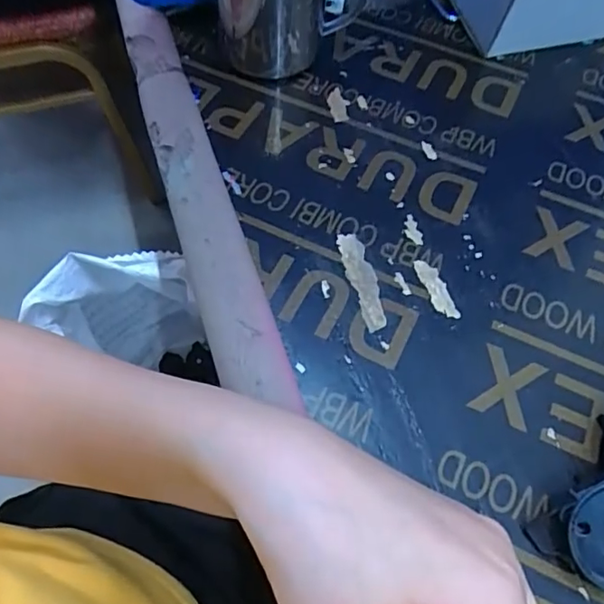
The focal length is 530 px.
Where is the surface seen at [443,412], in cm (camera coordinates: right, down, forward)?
(6.4, 5.0, 24.3)

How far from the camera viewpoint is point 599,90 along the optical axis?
1.171ft

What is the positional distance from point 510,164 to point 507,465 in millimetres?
180

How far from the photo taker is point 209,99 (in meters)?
0.343

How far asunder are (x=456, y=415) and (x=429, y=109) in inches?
7.88

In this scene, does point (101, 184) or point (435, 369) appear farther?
point (101, 184)

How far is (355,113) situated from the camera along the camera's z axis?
0.340 meters

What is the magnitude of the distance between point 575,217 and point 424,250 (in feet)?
0.296

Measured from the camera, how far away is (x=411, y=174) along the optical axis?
0.319m

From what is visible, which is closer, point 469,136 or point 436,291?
point 436,291

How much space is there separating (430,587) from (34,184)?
1445mm

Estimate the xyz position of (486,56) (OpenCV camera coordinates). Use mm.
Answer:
(123, -164, 367)

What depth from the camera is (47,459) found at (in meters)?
0.235

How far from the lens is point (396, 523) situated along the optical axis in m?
0.157

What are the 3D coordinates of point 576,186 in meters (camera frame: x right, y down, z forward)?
(0.159, -0.067, 0.318)

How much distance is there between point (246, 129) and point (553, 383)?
8.76 inches

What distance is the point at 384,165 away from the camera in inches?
12.50

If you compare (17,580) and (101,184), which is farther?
(101,184)

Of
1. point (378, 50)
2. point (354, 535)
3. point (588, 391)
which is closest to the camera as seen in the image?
point (354, 535)

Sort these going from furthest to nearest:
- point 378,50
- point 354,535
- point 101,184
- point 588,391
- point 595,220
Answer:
point 101,184 → point 378,50 → point 595,220 → point 588,391 → point 354,535

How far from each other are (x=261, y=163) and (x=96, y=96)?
0.830 meters

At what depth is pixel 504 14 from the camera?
0.340 meters

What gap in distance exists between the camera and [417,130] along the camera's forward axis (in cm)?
33.4
